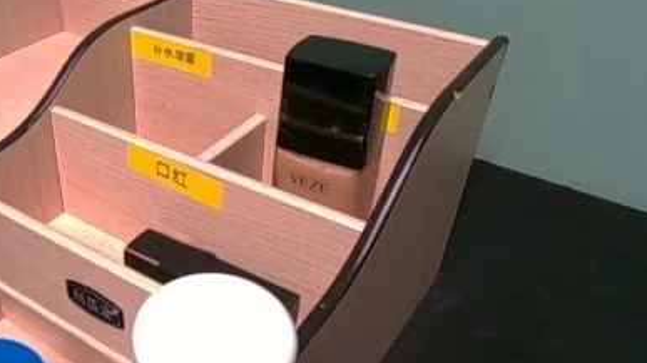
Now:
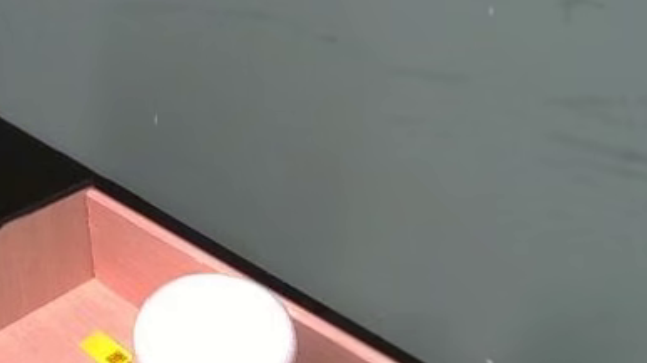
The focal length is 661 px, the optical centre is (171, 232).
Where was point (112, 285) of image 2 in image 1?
[79, 31]
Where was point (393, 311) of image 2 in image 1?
hidden
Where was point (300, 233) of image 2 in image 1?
hidden
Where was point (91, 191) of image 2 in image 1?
out of view
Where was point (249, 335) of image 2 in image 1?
on the gripper
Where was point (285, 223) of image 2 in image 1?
hidden
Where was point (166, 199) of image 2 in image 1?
hidden
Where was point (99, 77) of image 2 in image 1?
out of view
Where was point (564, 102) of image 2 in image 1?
out of view
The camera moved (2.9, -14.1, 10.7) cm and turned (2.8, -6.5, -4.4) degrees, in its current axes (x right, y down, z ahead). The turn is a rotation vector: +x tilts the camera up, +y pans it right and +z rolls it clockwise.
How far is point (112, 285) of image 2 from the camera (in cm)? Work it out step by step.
Match in image 1: (79, 31)
Lens distortion: small
Corrected for the turn = (79, 31) rotated by (-2.8, 6.5, 4.4) degrees = (169, 64)
Disparity in y = 64 - 285 = -221 px
Pixels from centre = 64 - 232 = -168 px
Depth = (focal length * move down - pixels from centre * move ahead) / disparity = (661 * (-14.1) - (-168) * 10.7) / (-221) = (-9320.1 - (-1797.6)) / (-221) = -7522.5 / (-221) = 34.0 cm
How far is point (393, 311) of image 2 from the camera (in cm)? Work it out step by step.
Match in image 1: hidden, so can't triangulate
Estimated depth: about 42.3 cm
